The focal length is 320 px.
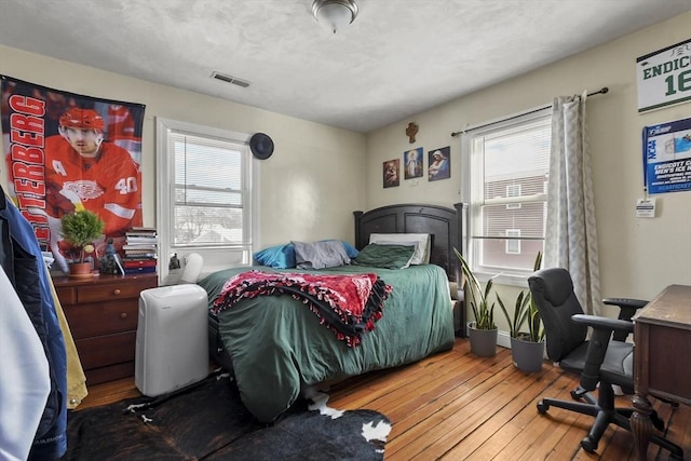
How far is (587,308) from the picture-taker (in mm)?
2490

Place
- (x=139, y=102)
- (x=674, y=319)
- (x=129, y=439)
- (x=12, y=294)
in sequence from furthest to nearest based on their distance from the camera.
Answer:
1. (x=139, y=102)
2. (x=129, y=439)
3. (x=674, y=319)
4. (x=12, y=294)

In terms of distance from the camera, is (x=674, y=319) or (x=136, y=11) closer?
(x=674, y=319)

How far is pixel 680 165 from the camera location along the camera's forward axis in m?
2.13

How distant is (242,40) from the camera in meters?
2.37

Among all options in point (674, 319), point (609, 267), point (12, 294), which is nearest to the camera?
point (12, 294)

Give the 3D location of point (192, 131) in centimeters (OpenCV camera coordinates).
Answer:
(-153, -99, 321)

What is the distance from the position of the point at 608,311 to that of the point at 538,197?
1.06 meters

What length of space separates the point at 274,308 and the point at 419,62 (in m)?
2.30

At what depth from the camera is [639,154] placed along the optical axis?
7.58ft

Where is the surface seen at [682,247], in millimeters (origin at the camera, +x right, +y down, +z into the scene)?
(2245, 115, 2137)

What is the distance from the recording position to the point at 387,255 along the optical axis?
11.2 ft

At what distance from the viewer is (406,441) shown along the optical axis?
1.71m

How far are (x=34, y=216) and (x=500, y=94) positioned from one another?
412 centimetres

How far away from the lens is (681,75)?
6.99 ft

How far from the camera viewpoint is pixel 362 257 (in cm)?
359

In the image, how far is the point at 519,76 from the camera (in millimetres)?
2982

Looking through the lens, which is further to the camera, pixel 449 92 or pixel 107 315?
pixel 449 92

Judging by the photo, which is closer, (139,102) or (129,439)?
(129,439)

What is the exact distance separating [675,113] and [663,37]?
549 mm

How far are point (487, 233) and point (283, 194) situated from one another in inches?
91.3

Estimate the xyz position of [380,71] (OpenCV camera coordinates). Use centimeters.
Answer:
(31, -142, 287)

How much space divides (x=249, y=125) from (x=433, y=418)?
3266 millimetres
